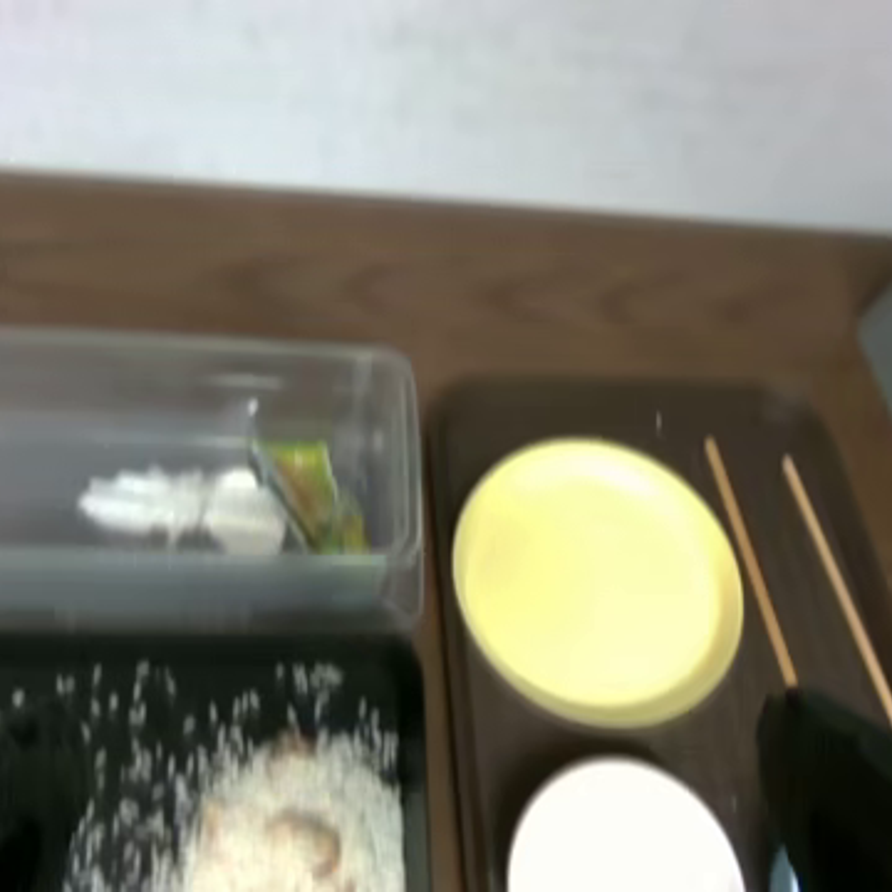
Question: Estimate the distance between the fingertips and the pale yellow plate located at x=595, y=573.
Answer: 44.1 cm

